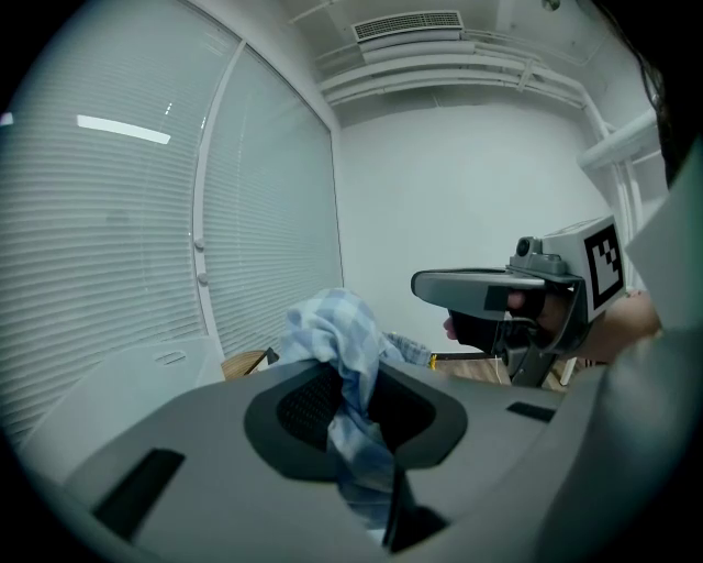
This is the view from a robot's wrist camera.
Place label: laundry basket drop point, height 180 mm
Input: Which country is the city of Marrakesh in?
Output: Morocco
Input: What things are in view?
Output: Checked cloth, grey gripper, handheld device, hand, window blinds, ceiling pipes, air vent
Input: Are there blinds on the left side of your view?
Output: Yes, there are.
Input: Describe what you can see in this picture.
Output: A grey gripper is holding a checked cloth in a white room with blinds, while a person's hand grips another handheld device on the right.
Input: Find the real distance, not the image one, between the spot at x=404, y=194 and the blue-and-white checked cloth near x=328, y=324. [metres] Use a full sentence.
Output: The straight-line distance between the spot at x=404, y=194 and the blue-and-white checked cloth near x=328, y=324 is 1.46 m.
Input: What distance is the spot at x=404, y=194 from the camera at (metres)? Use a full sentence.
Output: The camera's distance to the spot at x=404, y=194 comes out to 1.26 m.
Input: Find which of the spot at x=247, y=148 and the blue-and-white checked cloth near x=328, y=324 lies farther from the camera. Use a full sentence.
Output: Given the spot at x=247, y=148 and the blue-and-white checked cloth near x=328, y=324, the farther one from the lens is the spot at x=247, y=148.
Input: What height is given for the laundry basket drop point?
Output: The height given for the drop point is 180 mm.
